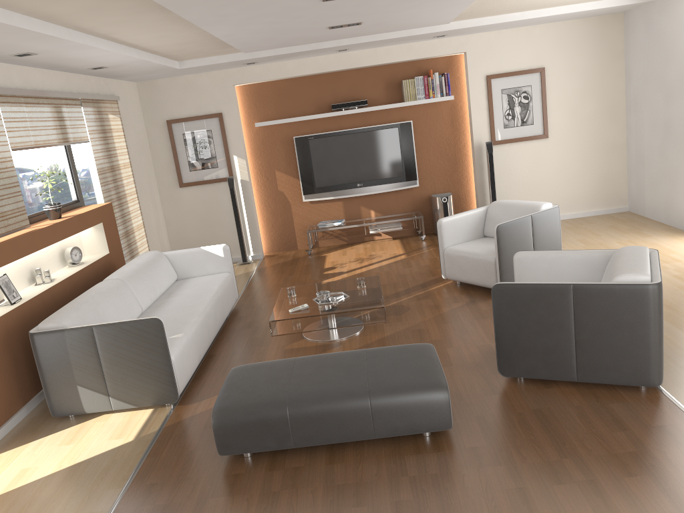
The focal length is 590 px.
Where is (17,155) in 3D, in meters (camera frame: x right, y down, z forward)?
(-2.83, -0.87, 5.16)

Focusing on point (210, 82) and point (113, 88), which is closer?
point (113, 88)

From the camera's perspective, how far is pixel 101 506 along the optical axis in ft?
9.89

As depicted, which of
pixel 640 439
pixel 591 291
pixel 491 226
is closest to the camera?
pixel 640 439

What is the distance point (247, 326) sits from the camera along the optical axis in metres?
5.42

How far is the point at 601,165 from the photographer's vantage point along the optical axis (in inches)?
307

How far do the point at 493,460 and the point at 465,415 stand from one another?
471 millimetres

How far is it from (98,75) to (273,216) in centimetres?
289

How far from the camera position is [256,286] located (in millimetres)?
6733

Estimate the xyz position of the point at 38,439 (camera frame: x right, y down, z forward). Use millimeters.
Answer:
(-1956, 1182, 3817)

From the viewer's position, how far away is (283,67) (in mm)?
7546

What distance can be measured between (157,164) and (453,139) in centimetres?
397

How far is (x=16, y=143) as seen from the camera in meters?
4.69

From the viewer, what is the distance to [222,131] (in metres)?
7.72

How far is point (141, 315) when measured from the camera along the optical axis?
494cm

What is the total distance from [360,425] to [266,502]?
0.61 m

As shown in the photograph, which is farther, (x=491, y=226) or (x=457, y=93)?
(x=457, y=93)

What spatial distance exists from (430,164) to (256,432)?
5625 millimetres

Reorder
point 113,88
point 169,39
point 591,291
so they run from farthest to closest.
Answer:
point 113,88
point 169,39
point 591,291

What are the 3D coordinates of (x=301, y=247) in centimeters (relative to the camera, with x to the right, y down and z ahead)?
(-57, -13, 835)

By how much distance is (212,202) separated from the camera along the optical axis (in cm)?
796

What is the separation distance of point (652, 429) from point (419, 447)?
1185 mm

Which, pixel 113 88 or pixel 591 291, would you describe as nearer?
pixel 591 291
